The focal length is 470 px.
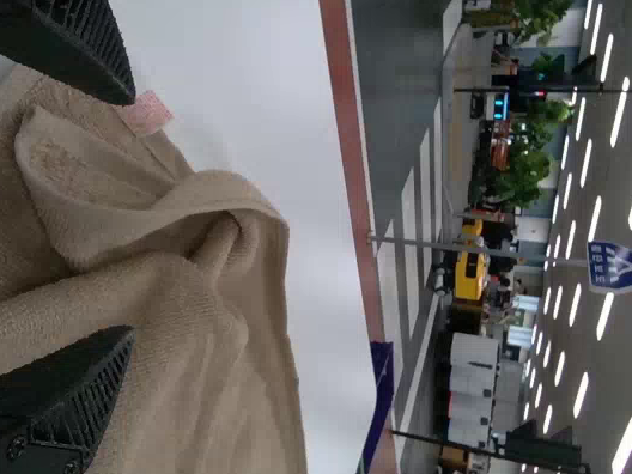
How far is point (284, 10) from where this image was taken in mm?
398

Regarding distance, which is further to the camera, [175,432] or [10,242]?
[175,432]

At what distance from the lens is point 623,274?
3006mm

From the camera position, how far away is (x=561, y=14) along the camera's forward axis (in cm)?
798.5

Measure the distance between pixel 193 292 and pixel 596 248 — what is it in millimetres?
3584

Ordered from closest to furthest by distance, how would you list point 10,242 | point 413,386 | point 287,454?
point 10,242, point 287,454, point 413,386

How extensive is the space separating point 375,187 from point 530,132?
9401 mm

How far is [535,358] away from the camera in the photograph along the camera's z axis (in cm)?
955.3

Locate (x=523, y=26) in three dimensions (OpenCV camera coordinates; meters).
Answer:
(3.534, -3.580, 7.772)

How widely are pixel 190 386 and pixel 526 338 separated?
34.525 ft

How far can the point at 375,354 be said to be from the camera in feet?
7.667

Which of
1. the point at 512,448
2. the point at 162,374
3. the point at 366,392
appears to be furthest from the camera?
the point at 512,448

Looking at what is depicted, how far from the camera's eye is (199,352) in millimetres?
256

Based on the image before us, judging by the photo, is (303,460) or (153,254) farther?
(303,460)

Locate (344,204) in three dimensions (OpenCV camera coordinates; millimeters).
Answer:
(36, -43, 605)

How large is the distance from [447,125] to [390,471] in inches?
185.34

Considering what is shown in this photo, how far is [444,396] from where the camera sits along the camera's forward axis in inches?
345.23

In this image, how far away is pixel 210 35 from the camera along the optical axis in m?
0.313

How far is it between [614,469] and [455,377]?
9.555 feet

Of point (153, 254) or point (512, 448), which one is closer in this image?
point (153, 254)

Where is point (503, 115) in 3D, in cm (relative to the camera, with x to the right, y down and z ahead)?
(362.2, -235.5, 895.1)

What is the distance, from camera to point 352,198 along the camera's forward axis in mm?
3296

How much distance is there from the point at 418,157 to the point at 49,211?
17.539 ft
